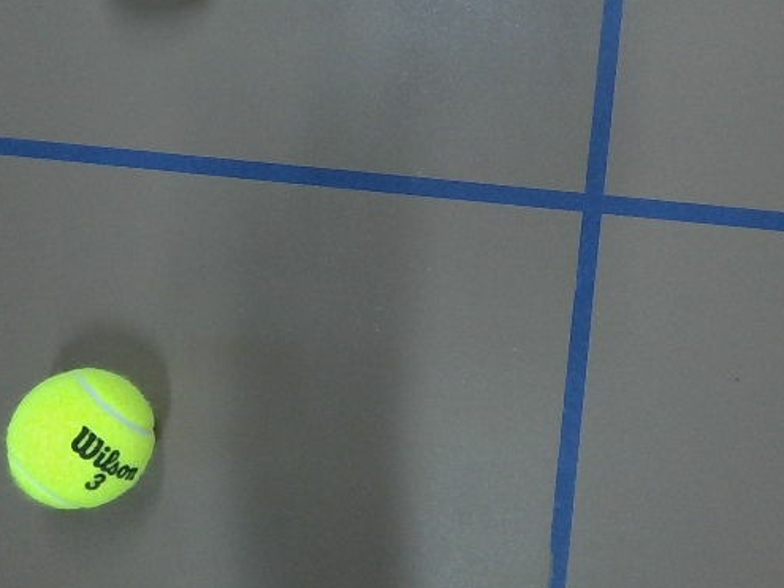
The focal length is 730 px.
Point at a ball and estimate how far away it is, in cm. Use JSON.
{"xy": [81, 428], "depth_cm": 34.0}
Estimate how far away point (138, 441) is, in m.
0.359
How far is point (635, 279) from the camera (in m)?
0.386
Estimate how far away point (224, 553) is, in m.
0.395
